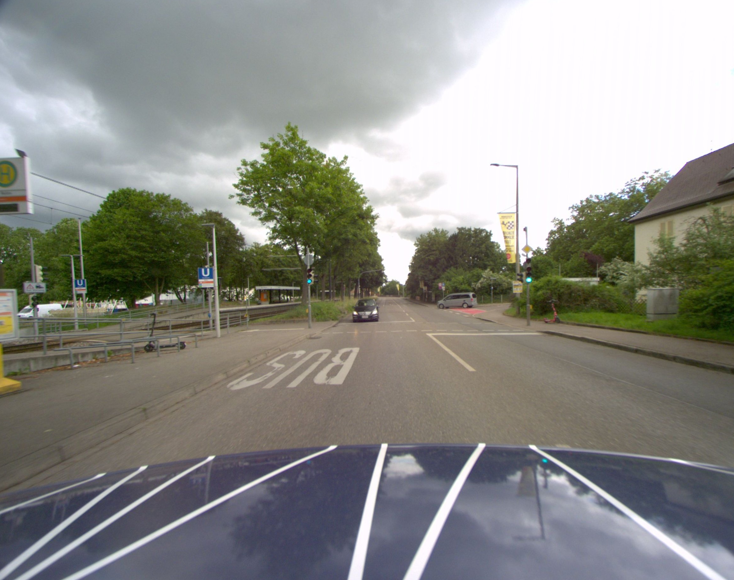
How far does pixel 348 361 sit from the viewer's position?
25.4ft

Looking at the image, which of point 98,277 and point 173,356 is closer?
point 173,356

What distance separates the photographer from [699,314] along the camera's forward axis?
8839mm

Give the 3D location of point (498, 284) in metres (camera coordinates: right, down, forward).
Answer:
(18.06, -0.76, 38.13)

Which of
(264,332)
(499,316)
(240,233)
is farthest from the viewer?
(240,233)

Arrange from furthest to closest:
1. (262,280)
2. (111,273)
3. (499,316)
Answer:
1. (262,280)
2. (111,273)
3. (499,316)

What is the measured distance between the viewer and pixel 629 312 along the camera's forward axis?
14541 mm

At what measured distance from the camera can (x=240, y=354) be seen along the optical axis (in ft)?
29.2

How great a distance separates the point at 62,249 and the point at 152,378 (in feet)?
306

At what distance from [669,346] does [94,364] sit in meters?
16.3

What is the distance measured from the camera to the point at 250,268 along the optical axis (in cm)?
4480

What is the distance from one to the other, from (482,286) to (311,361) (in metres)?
35.5

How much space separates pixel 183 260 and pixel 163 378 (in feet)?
88.7

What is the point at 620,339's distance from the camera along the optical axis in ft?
30.3

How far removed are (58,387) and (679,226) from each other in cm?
3244

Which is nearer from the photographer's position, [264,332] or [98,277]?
[264,332]

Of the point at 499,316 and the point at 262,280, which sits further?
the point at 262,280

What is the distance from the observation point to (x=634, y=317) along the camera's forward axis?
1238cm

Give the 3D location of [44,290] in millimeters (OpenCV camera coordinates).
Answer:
(-68682, 247, 66599)

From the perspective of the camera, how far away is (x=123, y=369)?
25.5ft

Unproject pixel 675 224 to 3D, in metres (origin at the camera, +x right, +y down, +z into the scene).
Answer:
(22.63, -4.76, 19.74)

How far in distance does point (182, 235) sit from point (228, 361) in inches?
985

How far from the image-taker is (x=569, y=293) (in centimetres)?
1611
